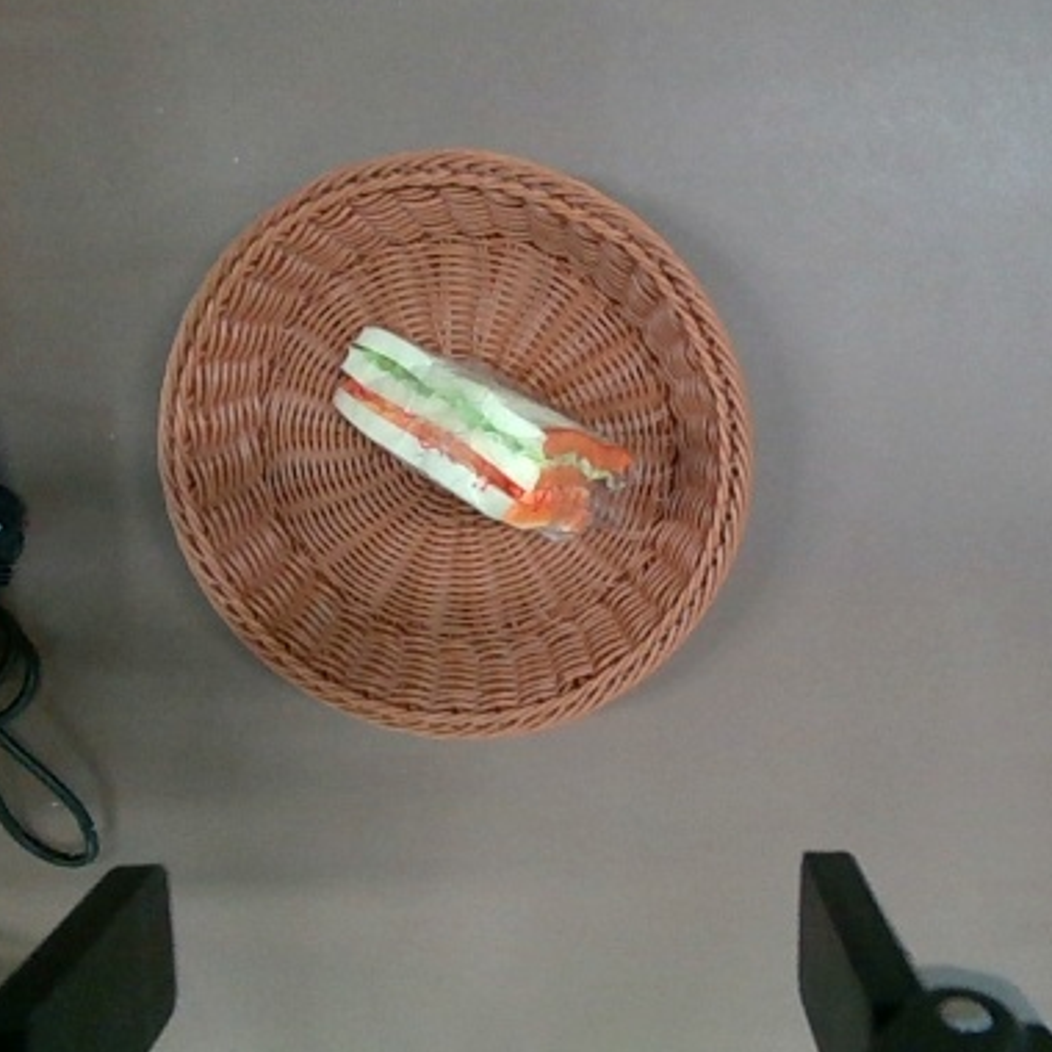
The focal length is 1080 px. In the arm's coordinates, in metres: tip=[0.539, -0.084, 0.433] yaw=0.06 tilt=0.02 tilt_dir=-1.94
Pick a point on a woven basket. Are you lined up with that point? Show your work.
Woven basket: pixel (422, 615)
Spot straight below the gripper: (613, 478)
Gap right in the image ~ -0.107 m
Gap up in the image ~ -0.082 m
Image right, in the arm's axes = (cos(yaw), sin(yaw)) = (cos(0.06), sin(0.06)) = (0.998, 0.060)
Image up, in the arm's axes = (-sin(yaw), cos(yaw)) = (-0.060, 0.998)
Move = gap right * image right + gap up * image up = -0.107 * (0.998, 0.060) + (-0.082) * (-0.060, 0.998) = (-0.102, -0.088) m
Target = tip + move = (0.539, -0.084) + (-0.102, -0.088) = (0.437, -0.172) m
Distance to move = sqrt((-0.102)**2 + (-0.088)**2) = 0.135 m
Lined up (within 0.02 m)? 0.135 >= 0.02, so no
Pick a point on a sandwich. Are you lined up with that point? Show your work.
Sandwich: pixel (491, 444)
Spot straight below the gripper: (613, 478)
Gap right in the image ~ -0.051 m
Gap up in the image ~ 0.026 m
Image right, in the arm's axes = (cos(yaw), sin(yaw)) = (cos(0.06), sin(0.06)) = (0.998, 0.060)
Image up, in the arm's axes = (-sin(yaw), cos(yaw)) = (-0.060, 0.998)
Move = gap right * image right + gap up * image up = -0.051 * (0.998, 0.060) + 0.026 * (-0.060, 0.998) = (-0.052, 0.023) m
Target = tip + move = (0.539, -0.084) + (-0.052, 0.023) = (0.487, -0.061) m
Distance to move = sqrt((-0.052)**2 + 0.023**2) = 0.057 m
Lined up (within 0.02 m)? 0.057 >= 0.02, so no
